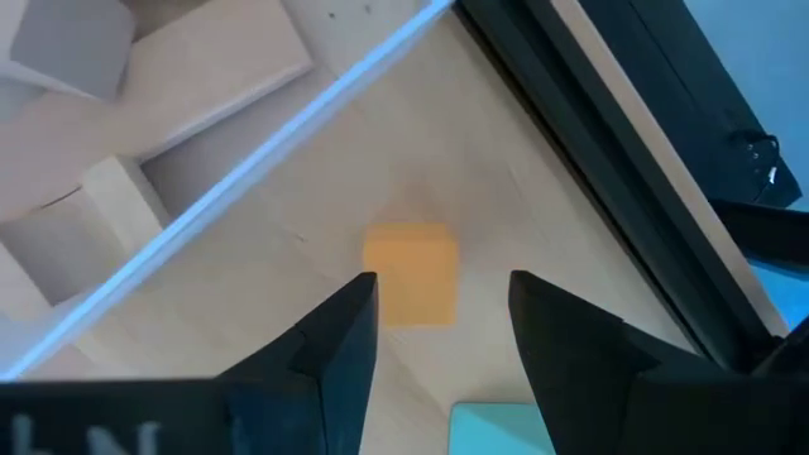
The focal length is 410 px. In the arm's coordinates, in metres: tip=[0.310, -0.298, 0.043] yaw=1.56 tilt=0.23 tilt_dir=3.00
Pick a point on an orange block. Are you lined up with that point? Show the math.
Orange block: pixel (411, 273)
Spot straight below the gripper: (429, 273)
Error right in the picture ≈ -0.006 m
Error up in the picture ≈ 0.000 m
Picture right, in the arm's axes = (cos(yaw), sin(yaw)) = (cos(1.56), sin(1.56)) = (0.011, 1.000)
Picture up, in the arm's axes = (-sin(yaw), cos(yaw)) = (-1.000, 0.011)
Move = error right · picture right + error up · picture up = -0.006 · (0.011, 1.000) + 0.000 · (-1.000, 0.011) = (0.000, -0.006) m
Goal = tip + move = (0.310, -0.298) + (0.000, -0.006) = (0.310, -0.304) m
Distance to move = √(0.000² + (-0.006)²) = 0.006 m
Lined up (within 0.02 m)? 0.006 < 0.02, so yes
